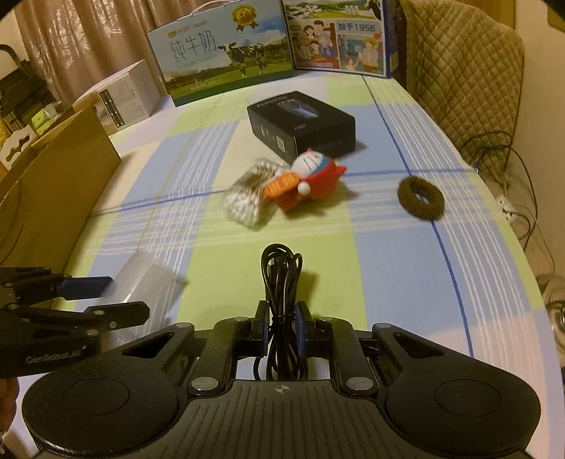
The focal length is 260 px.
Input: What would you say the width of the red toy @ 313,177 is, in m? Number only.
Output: 0.040
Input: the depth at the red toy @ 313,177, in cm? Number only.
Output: 21.9
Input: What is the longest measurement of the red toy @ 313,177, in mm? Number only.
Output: 63
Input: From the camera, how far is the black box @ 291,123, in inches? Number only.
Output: 10.4
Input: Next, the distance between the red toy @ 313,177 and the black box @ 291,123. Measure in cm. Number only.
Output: 8.9
